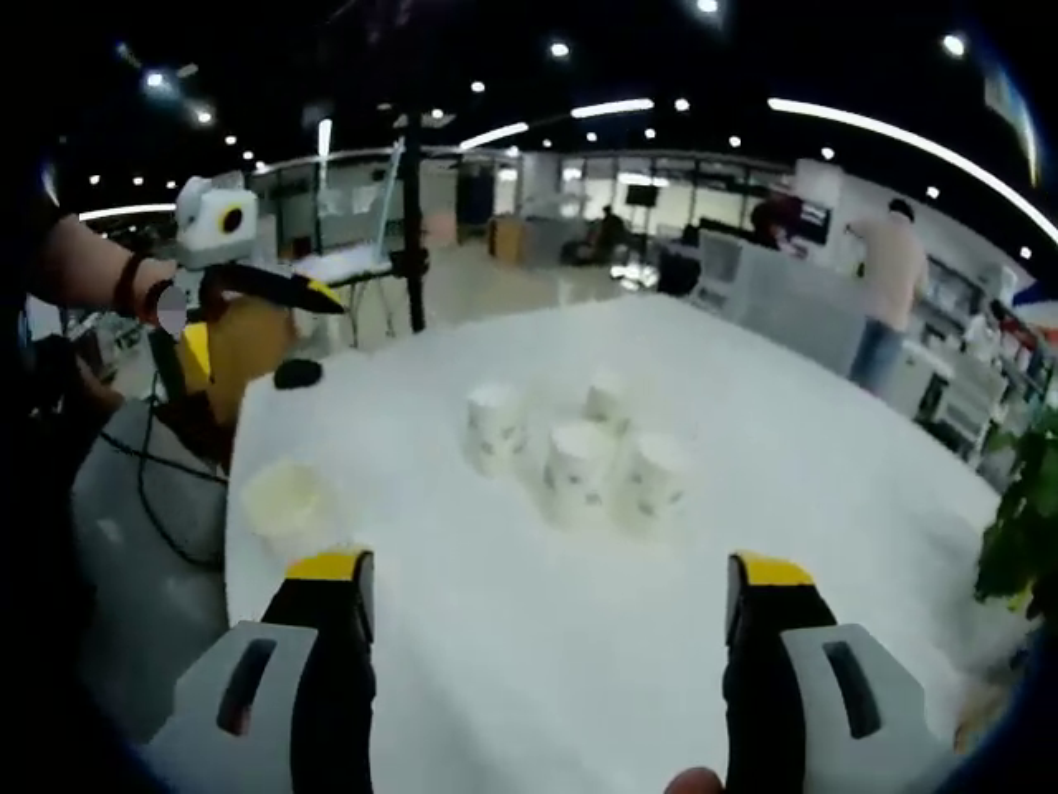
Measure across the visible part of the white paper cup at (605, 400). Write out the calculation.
Actual span ≈ 4.4 cm
Endpoints: (587, 396), (627, 405)
Apparent span = √((627 - 587)² + (405 - 396)²) = 41 px
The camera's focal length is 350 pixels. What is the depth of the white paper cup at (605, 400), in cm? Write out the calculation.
Depth = focal length · actual span / apparent span = 350 · 4.4 / 41 = 37.6 cm
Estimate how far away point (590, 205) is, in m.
4.945
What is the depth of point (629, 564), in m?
0.276
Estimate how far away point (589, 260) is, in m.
5.113
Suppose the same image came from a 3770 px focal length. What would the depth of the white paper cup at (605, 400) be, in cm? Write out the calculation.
Depth = focal length · actual span / apparent span = 3770 · 4.4 / 41 = 404.6 cm
